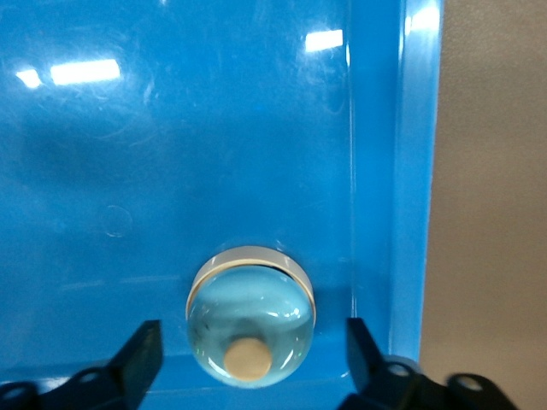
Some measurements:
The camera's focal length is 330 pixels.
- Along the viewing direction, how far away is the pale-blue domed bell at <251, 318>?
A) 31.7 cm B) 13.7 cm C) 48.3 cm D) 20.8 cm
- B
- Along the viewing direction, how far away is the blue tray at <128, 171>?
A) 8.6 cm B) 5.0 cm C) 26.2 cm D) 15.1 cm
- D
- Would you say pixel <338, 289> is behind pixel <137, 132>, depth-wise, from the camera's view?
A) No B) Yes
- B
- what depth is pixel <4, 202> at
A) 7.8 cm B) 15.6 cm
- B
